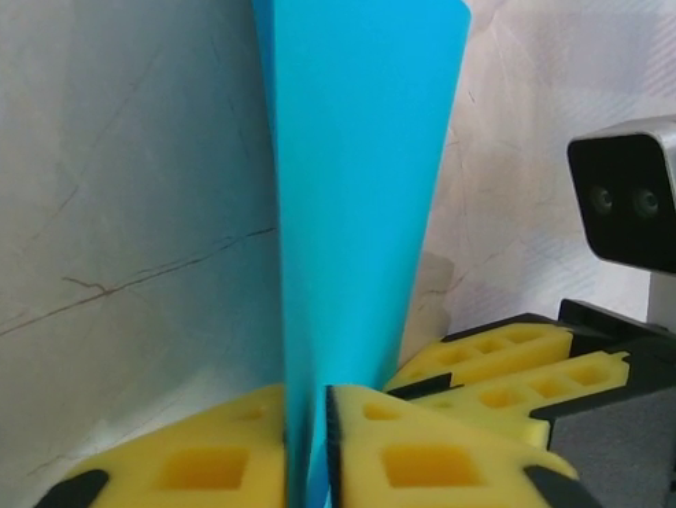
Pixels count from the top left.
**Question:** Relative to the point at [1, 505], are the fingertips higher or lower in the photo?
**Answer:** Higher.

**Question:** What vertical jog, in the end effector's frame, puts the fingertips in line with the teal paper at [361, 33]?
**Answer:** 0.056 meters up.

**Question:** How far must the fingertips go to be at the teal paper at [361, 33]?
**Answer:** Roughly 0.073 meters.

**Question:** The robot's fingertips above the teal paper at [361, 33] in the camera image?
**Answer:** No.

